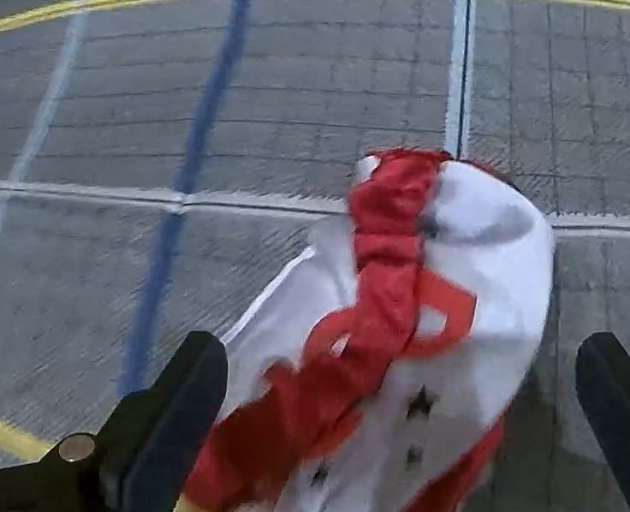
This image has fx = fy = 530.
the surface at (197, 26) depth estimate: 9.0 in
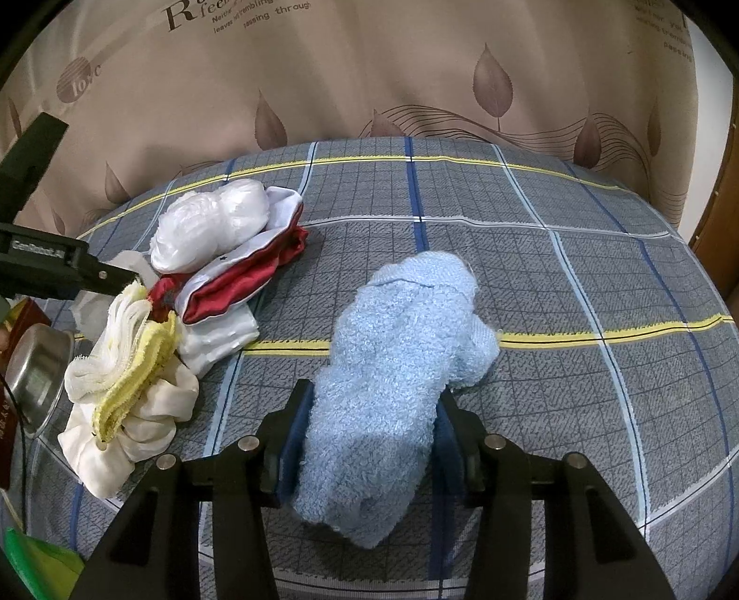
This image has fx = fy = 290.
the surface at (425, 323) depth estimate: 3.8 in
